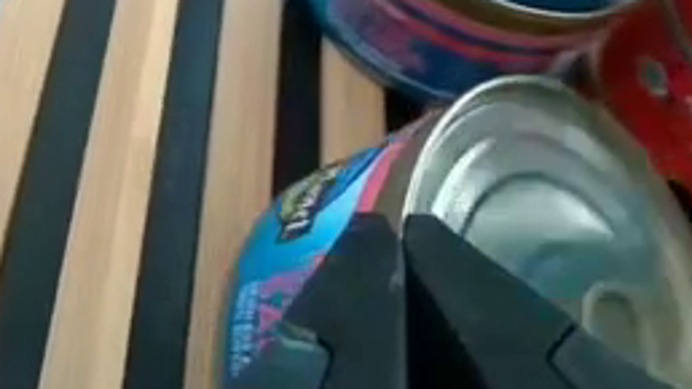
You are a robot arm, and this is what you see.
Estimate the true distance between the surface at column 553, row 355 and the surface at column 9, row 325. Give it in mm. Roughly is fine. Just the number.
126
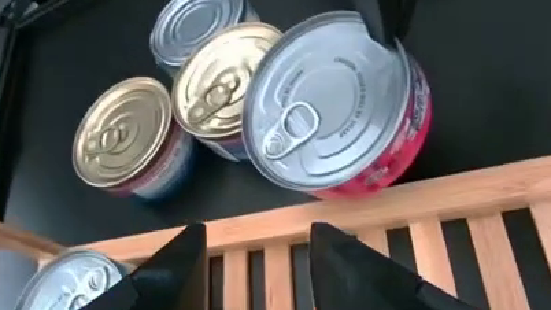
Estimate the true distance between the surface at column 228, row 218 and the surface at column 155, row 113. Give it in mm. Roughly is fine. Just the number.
91
